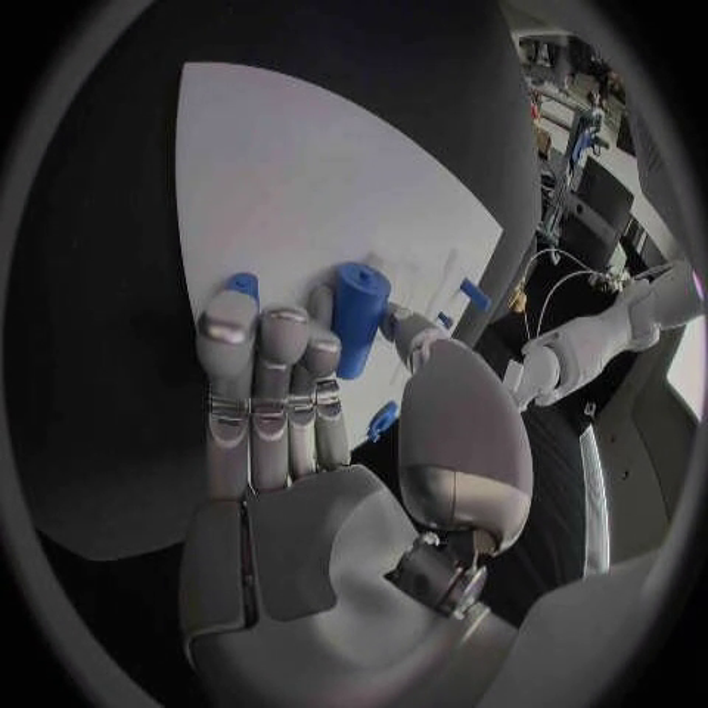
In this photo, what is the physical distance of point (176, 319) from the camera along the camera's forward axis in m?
0.079

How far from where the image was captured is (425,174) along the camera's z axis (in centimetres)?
11.2

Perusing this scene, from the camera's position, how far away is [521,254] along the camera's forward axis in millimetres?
421

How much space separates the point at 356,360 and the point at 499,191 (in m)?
0.254

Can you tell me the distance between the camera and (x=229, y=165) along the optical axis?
0.188 feet

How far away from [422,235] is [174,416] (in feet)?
0.723

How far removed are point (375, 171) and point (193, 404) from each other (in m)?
0.168

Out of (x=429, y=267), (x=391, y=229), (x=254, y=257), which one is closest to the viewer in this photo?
(x=254, y=257)

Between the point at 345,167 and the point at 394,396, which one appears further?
the point at 394,396

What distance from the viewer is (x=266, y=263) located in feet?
0.303

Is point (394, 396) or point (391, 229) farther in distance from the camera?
point (394, 396)

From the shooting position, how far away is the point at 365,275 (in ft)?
0.374

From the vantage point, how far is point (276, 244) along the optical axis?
90 mm

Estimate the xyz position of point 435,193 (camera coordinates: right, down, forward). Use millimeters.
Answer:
(67, -100, 127)

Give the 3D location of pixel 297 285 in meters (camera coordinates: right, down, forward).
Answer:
(-0.031, -0.032, 0.111)

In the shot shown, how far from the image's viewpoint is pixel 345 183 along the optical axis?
0.090 metres

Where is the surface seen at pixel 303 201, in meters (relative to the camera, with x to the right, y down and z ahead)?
(-0.023, -0.060, 0.085)

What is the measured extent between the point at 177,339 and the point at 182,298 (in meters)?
0.021

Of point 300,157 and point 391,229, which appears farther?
point 391,229

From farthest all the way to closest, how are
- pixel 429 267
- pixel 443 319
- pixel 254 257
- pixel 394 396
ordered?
1. pixel 394 396
2. pixel 443 319
3. pixel 429 267
4. pixel 254 257

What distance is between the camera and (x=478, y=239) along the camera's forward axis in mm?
207

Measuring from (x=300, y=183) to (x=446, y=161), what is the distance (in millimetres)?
118

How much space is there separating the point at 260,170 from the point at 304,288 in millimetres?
59
